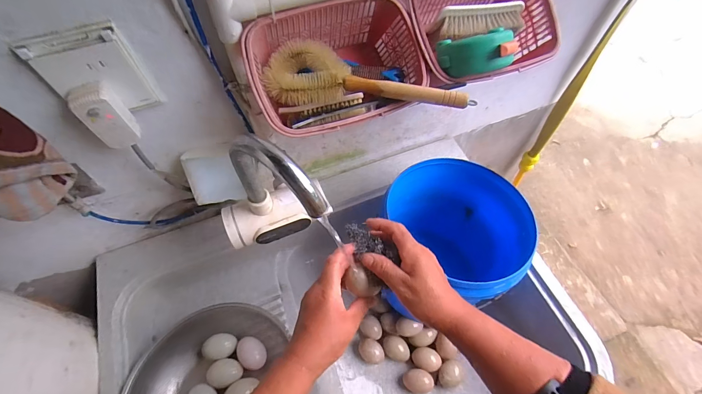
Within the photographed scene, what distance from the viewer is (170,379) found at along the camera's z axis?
544mm

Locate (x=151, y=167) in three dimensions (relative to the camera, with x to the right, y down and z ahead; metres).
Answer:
(-0.301, -0.045, 0.483)

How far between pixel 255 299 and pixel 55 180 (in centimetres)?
40.7

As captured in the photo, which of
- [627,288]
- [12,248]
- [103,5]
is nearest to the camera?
[103,5]

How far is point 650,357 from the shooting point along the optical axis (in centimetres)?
125.4

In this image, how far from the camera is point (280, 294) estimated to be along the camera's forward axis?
0.678 m

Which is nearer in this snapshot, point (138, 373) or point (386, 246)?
point (386, 246)

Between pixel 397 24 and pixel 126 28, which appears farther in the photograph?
pixel 397 24

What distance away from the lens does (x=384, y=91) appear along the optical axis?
38.6cm

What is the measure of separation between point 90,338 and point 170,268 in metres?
0.157

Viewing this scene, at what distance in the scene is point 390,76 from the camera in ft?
1.458

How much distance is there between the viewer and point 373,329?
2.348 feet

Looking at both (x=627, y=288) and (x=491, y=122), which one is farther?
(x=627, y=288)

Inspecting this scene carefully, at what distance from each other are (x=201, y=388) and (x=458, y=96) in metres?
0.588

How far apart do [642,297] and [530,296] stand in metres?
1.335

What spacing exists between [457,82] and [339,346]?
352 mm

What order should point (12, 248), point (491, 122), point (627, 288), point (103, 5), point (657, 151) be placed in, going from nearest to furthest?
point (103, 5) → point (12, 248) → point (491, 122) → point (627, 288) → point (657, 151)

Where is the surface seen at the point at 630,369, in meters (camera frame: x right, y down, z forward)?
(1.059, 0.654, 1.213)

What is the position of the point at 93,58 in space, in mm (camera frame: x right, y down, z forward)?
(-286, -154, 357)

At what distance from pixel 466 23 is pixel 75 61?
1.584 ft

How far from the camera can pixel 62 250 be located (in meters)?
0.592

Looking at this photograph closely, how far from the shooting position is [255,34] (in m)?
0.375

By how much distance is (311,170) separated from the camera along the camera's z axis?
68.1 cm
